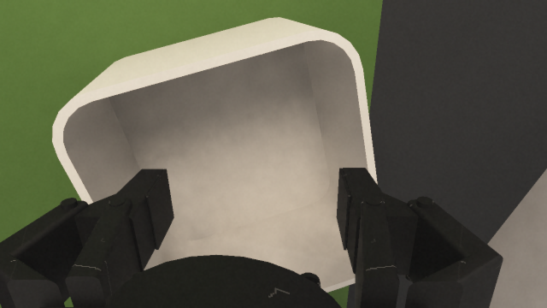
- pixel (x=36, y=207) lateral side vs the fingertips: left
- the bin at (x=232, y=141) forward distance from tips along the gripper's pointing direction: 0.094m
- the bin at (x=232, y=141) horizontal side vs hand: left
